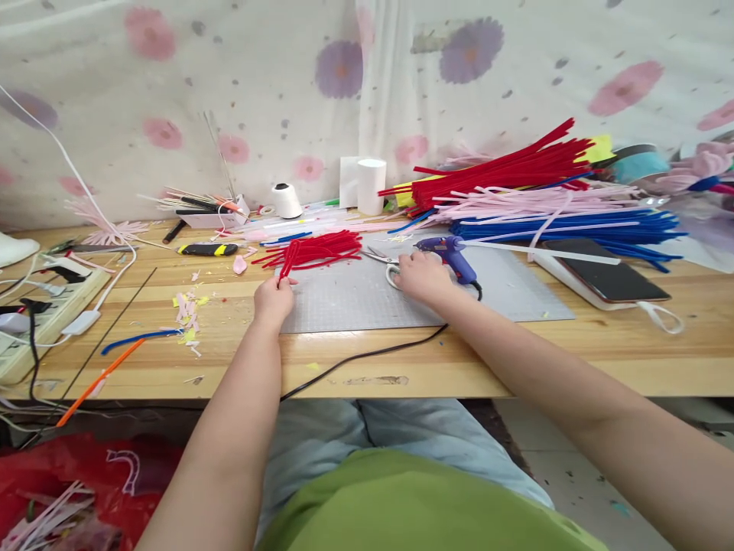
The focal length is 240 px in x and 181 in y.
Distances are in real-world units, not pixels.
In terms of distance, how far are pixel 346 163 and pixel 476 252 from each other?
1.241 feet

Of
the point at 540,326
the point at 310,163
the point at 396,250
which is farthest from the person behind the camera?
the point at 310,163

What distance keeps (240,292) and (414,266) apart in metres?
0.312

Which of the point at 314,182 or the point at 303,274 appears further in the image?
the point at 314,182

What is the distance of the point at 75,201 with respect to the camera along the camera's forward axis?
1.470ft

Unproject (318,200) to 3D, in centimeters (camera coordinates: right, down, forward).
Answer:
(-13.3, -26.9, 64.4)

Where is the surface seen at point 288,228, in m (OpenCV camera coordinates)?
(-0.189, -0.150, 0.559)

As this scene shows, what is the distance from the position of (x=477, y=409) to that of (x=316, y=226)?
590 mm

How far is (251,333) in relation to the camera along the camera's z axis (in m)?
0.300

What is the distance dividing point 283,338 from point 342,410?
190 mm

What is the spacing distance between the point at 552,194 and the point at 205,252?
71.7cm

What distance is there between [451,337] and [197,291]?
1.465 ft

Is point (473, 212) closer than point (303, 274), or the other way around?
point (303, 274)

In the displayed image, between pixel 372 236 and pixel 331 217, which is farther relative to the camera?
pixel 331 217

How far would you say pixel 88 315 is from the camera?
1.163 feet

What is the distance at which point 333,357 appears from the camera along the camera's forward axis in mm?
337

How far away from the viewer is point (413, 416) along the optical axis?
37.8cm

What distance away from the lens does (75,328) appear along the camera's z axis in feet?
1.090

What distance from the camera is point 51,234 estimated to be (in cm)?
55.8

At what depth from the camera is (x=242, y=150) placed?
49.9 cm

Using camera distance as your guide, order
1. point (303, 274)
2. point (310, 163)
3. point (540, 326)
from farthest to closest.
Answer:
point (310, 163) → point (303, 274) → point (540, 326)

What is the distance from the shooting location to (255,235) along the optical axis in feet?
1.782

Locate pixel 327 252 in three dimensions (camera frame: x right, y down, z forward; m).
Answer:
(-0.080, -0.061, 0.479)
